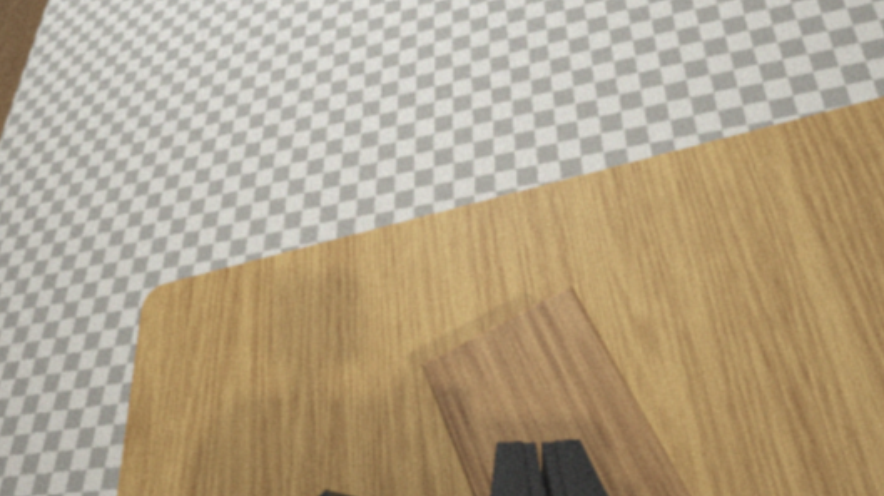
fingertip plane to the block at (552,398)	8 cm
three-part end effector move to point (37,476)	Left: 21 cm / down: 11 cm / forward: 16 cm
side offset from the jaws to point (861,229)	Right: 13 cm
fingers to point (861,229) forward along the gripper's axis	13 cm
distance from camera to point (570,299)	21 cm
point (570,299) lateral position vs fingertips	Right: 2 cm
